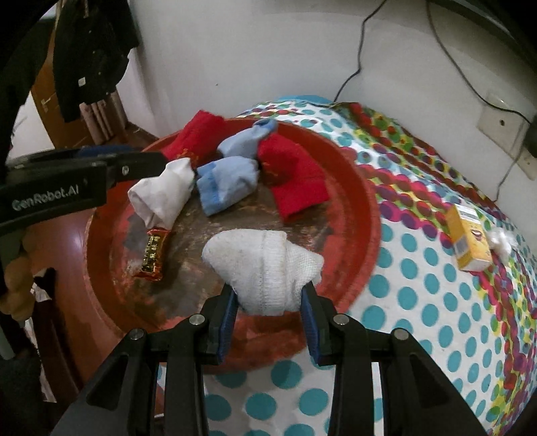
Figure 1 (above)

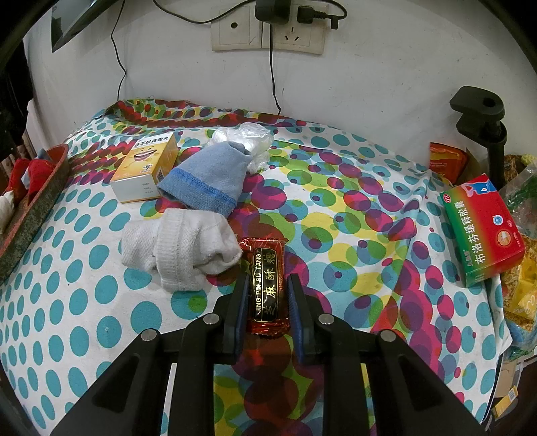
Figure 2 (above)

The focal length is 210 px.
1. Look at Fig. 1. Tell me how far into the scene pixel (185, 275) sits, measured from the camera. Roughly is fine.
From where the picture was taken, pixel (185, 275) is about 18 cm away.
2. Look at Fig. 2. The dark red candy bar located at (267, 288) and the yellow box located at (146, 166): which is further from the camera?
For the dark red candy bar located at (267, 288) versus the yellow box located at (146, 166), the deeper object is the yellow box.
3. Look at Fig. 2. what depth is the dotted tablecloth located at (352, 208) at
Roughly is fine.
Seen from the camera, the dotted tablecloth located at (352, 208) lies at a depth of 17 cm.
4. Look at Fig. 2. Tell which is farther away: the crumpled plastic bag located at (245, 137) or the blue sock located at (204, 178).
Depth comparison of the crumpled plastic bag located at (245, 137) and the blue sock located at (204, 178): the farther is the crumpled plastic bag.
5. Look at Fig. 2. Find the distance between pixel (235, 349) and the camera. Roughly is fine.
The camera sees pixel (235, 349) at a depth of 7 cm.
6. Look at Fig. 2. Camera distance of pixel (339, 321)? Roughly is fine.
Pixel (339, 321) appears at a camera distance of 7 cm.
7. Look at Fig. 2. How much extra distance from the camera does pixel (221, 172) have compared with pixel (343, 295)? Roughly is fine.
The depth offset of pixel (221, 172) relative to pixel (343, 295) is 3 cm.
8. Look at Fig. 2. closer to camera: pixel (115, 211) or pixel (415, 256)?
Of pixel (115, 211) and pixel (415, 256), the camera is closer to pixel (415, 256).
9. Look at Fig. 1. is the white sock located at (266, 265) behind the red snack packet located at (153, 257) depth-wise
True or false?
false
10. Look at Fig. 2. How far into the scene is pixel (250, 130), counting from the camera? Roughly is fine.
Measured from the camera, pixel (250, 130) is 19 cm away.
